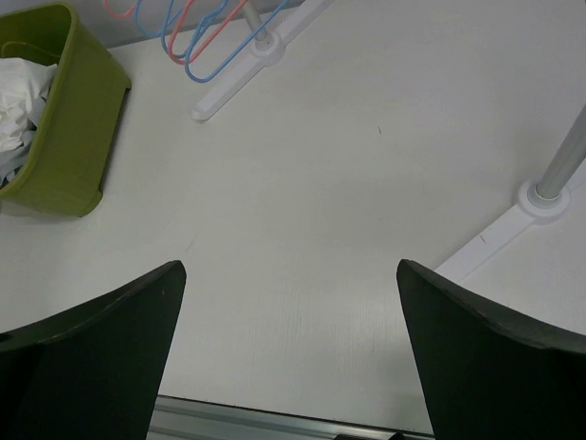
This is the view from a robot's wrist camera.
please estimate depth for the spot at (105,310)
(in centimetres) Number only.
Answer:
9.2
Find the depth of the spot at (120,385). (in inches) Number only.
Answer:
3.8
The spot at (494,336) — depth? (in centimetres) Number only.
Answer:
7.8
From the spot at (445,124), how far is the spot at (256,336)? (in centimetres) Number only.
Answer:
42.0
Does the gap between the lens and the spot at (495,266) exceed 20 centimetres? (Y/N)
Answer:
Y
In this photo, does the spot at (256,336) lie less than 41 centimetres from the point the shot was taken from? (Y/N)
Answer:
N
